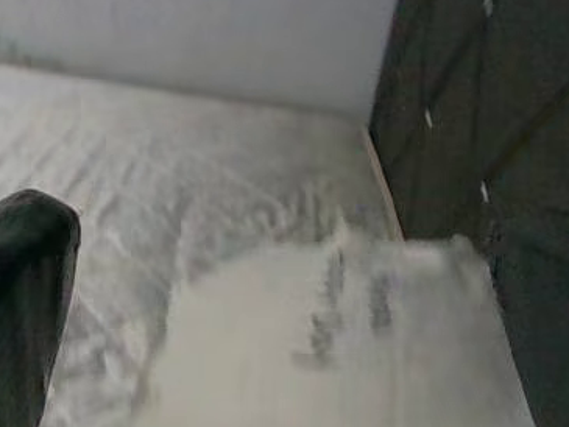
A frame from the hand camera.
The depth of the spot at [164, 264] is 79.4 cm.
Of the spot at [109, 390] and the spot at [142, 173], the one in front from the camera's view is the spot at [109, 390].
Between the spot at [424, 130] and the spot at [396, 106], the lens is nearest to the spot at [424, 130].
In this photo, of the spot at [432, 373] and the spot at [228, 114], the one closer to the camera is the spot at [432, 373].
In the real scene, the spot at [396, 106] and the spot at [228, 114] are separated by 34.8 cm, point to point.
